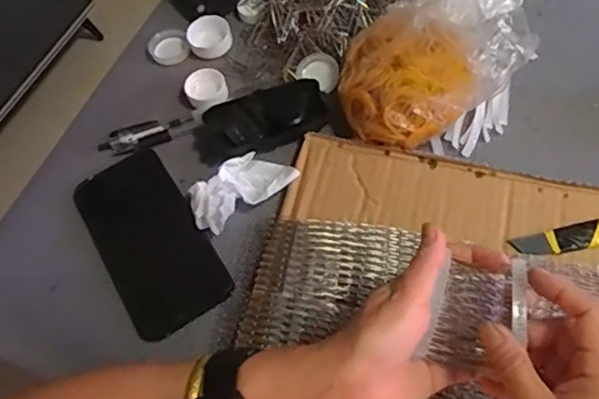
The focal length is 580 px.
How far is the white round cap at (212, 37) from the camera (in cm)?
59.6
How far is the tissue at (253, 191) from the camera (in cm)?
48.6
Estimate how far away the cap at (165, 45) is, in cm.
59.7
